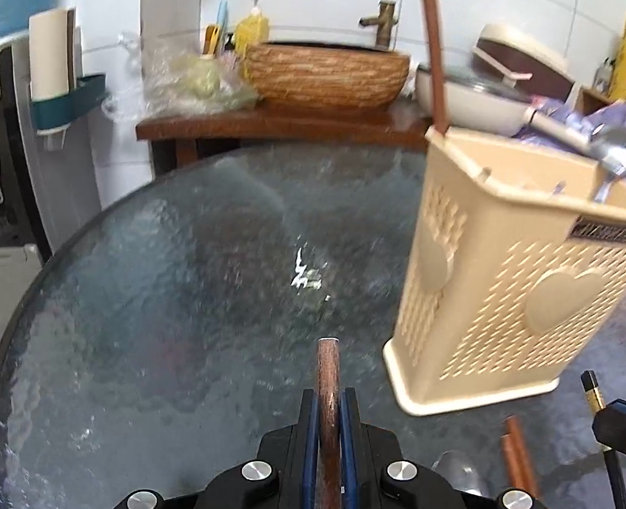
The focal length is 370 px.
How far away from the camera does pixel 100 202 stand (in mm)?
866

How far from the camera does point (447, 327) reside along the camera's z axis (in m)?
0.166

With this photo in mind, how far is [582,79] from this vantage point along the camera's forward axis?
96.1cm

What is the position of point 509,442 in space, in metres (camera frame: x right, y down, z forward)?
(0.123, 0.114, 0.186)

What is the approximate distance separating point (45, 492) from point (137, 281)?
7.58 inches

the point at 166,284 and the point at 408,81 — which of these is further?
the point at 408,81

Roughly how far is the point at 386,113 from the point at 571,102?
822mm

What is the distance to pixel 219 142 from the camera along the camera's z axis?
0.791 meters

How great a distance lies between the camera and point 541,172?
188 mm

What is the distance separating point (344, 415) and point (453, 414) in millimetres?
149

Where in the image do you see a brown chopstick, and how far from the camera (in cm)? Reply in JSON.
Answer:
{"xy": [327, 380], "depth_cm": 12.0}

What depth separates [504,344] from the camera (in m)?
0.178

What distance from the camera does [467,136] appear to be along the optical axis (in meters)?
0.175

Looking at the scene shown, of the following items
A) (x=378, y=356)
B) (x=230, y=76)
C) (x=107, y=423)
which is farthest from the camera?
(x=230, y=76)

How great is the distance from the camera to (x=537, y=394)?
0.223 meters

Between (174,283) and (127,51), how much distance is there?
654 millimetres

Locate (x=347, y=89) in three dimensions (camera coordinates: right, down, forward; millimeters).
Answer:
(65, -336, 701)

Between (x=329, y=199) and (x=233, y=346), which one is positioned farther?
(x=329, y=199)
